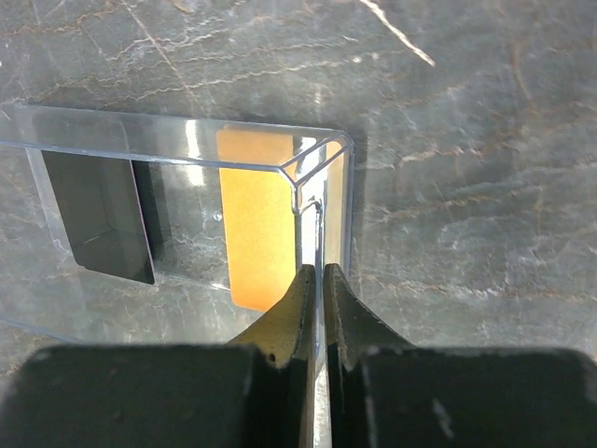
In this photo, does the point at (62, 122) lie less than 100 mm from the point the shot was taken from? no
Please tell me the depth of the point at (501, 288) as seen from the camera. In millimeters, please. A rough figure will do. Just the number. 161
From the camera, how far is the point at (30, 266), in millimeters? A rough figure will do. Just the number. 290
Which of the point at (359, 318) or the point at (411, 273) is the shorter distance from the camera? point at (359, 318)
How far does the camera sit from the point at (41, 337), in millimeters? A rough figure will do. Just the number. 322
